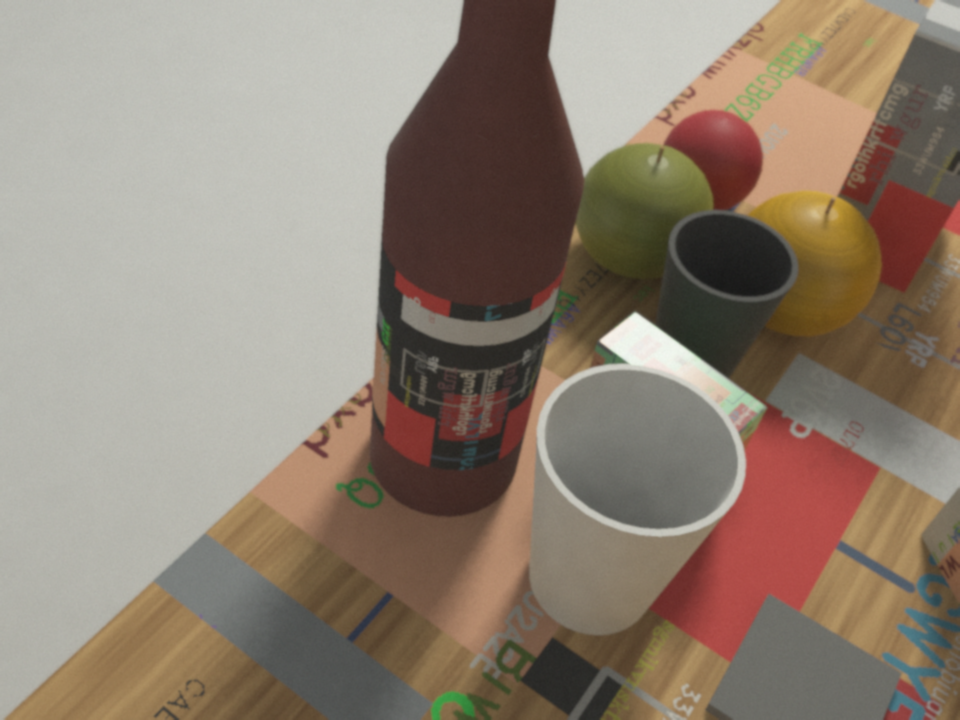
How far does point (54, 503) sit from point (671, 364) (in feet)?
2.985

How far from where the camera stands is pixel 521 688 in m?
0.467

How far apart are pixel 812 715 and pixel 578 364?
219 millimetres

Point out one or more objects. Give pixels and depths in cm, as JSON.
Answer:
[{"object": "cup", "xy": [727, 268], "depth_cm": 58.4}, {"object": "ball", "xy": [721, 153], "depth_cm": 64.3}]

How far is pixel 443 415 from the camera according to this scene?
0.460 meters

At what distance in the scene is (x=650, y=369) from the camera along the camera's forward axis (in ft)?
1.486

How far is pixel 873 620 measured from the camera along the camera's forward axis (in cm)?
50.9

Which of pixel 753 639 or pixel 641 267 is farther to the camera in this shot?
pixel 641 267

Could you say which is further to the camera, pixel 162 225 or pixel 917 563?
pixel 162 225

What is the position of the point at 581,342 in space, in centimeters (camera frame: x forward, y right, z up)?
(60.5, 5.8, 1.0)

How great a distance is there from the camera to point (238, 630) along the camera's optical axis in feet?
1.543

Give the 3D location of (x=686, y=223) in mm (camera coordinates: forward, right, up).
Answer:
(555, 107, 71)

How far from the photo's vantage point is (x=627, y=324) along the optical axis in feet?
1.701

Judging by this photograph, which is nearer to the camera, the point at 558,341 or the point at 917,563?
the point at 917,563

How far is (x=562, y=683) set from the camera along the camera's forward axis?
471 millimetres

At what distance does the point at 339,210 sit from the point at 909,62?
108.6 cm

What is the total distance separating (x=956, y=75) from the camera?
562mm

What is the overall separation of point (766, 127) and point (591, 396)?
0.386 m
